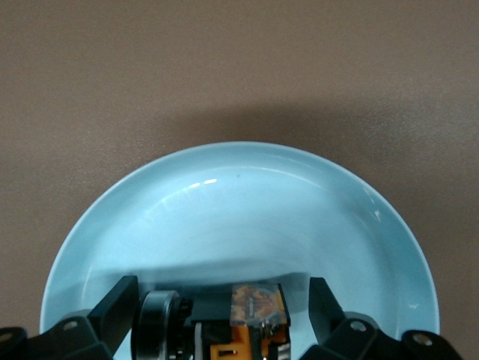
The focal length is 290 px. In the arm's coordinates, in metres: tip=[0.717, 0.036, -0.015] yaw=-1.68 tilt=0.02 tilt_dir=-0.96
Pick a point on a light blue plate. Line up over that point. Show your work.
Light blue plate: pixel (247, 195)
Spot straight below the gripper: (223, 293)
Gap right in the picture ≈ 0.014 m
Gap up in the picture ≈ 0.058 m
Picture right, in the arm's axes = (cos(yaw), sin(yaw)) = (cos(-1.68), sin(-1.68)) = (-0.109, -0.994)
Picture up, in the arm's axes = (-sin(yaw), cos(yaw)) = (0.994, -0.109)
Move = gap right · picture right + gap up · picture up = 0.014 · (-0.109, -0.994) + 0.058 · (0.994, -0.109) = (0.056, -0.020) m
Goal = tip + move = (0.717, 0.036) + (0.056, -0.020) = (0.773, 0.016) m
Distance to move = √(0.056² + (-0.020)²) = 0.059 m
Already lined up (within 0.02 m)? 0.059 ≥ 0.02, so no
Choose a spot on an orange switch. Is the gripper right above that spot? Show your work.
Orange switch: pixel (258, 307)
Spot straight below the gripper: (223, 293)
Gap right in the picture ≈ 0.017 m
Gap up in the picture ≈ 0.010 m (measured parallel to the ground, though from here the point appears below the landing spot)
Picture right, in the arm's axes = (cos(yaw), sin(yaw)) = (cos(-1.68), sin(-1.68)) = (-0.109, -0.994)
Picture up, in the arm's axes = (-sin(yaw), cos(yaw)) = (0.994, -0.109)
Move = gap right · picture right + gap up · picture up = 0.017 · (-0.109, -0.994) + 0.010 · (0.994, -0.109) = (0.008, -0.018) m
Goal = tip + move = (0.717, 0.036) + (0.008, -0.018) = (0.725, 0.018) m
Distance to move = √(0.008² + (-0.018)²) = 0.01970 m
Lined up (within 0.02 m)? 0.01970 < 0.02, so yes
